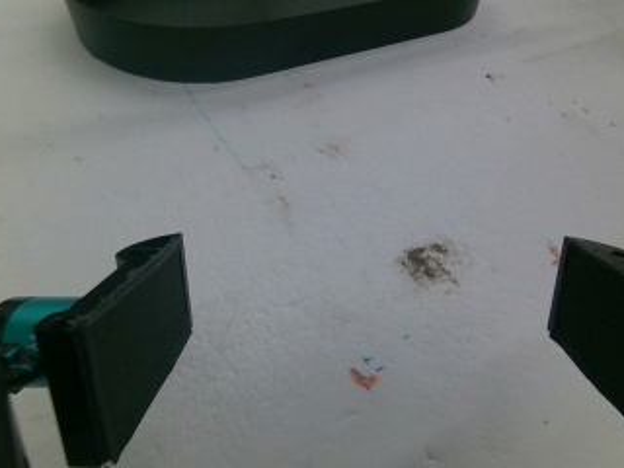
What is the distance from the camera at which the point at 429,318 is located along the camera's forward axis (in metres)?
0.150

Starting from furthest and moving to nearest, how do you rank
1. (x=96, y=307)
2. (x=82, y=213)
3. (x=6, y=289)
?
(x=82, y=213) → (x=6, y=289) → (x=96, y=307)

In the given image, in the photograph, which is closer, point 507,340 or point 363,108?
point 507,340

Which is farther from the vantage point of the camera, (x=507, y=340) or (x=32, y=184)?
(x=32, y=184)

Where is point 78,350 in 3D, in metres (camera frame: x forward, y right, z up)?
(0.061, -0.033, -0.016)

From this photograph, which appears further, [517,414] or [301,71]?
[301,71]

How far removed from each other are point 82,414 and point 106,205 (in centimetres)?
12.8

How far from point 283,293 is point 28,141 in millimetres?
140

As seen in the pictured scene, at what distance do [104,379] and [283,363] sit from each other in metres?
0.078

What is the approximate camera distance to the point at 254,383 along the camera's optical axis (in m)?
0.132

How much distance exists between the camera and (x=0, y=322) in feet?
0.234

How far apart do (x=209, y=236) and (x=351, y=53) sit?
161mm

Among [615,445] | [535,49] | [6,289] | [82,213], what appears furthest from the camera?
[535,49]

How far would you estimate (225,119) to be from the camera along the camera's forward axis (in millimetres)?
213

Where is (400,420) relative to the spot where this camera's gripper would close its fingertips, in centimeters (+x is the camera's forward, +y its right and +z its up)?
(1.5, 1.3, -4.9)

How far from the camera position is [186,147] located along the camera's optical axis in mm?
198

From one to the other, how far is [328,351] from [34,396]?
0.082 m

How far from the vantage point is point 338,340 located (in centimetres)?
14.3

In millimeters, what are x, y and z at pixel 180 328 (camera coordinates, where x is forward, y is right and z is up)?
(91, -28, -20)

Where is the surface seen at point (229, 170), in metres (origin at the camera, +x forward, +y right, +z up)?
(0.190, -0.037, 0.028)

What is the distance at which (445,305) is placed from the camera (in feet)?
0.505

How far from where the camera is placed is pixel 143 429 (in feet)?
0.401

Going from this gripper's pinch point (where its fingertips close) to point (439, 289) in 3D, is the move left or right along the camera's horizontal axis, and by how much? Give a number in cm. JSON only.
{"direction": "right", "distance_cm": 3.4}

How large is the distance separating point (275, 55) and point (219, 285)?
5.64 inches

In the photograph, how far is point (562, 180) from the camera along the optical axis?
201mm

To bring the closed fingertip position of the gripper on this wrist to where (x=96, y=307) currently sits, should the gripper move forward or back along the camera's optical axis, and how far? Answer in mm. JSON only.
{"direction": "back", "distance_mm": 48}

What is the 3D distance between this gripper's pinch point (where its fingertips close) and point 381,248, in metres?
0.057
